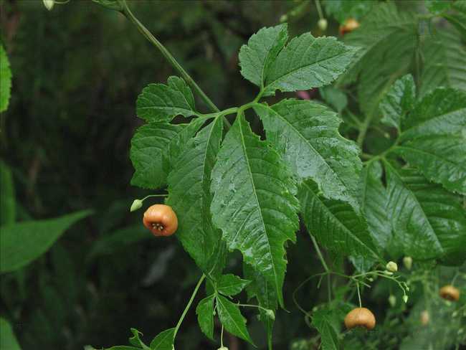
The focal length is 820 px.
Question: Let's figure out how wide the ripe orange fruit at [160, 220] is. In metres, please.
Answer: 0.017 meters

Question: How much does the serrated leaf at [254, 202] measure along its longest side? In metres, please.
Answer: 0.087 meters

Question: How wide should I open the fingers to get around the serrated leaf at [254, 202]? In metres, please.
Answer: 0.039 meters

